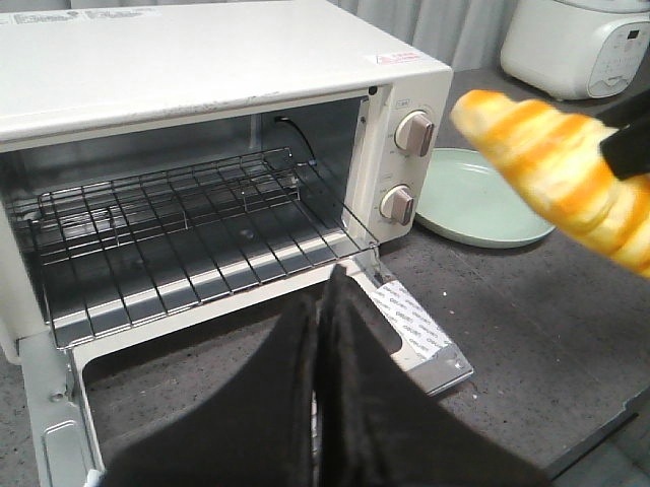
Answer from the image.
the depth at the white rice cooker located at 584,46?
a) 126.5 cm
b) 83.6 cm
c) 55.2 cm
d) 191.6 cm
b
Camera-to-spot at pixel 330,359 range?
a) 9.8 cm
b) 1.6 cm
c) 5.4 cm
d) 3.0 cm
a
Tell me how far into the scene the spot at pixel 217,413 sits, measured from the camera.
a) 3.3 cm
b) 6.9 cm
b
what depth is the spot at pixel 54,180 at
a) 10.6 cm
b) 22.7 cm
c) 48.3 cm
c
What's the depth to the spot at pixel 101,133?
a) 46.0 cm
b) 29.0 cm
b
